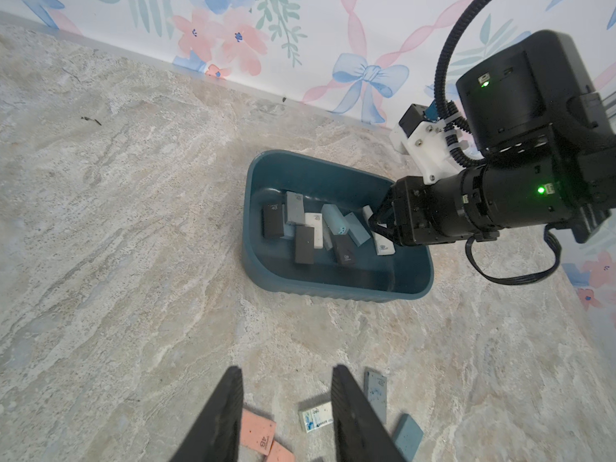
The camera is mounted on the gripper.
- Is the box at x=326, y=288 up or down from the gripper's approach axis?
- Go down.
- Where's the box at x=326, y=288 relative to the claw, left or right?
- Easy: right.
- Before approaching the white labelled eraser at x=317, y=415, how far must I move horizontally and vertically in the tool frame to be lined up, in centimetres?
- Shift 2.8 centimetres right and 20.0 centimetres down.
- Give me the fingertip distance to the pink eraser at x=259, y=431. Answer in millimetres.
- It's 208 millimetres.
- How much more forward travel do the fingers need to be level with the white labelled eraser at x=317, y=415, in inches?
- About 4.0 inches.
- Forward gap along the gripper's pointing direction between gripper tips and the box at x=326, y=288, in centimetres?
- 15.8 centimetres in the pointing direction.
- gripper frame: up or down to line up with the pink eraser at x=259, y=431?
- It's down.
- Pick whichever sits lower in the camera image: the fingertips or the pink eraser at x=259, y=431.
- The pink eraser at x=259, y=431 is lower in the camera image.
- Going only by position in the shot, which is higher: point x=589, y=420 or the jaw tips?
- In the shot, the jaw tips appear higher than point x=589, y=420.
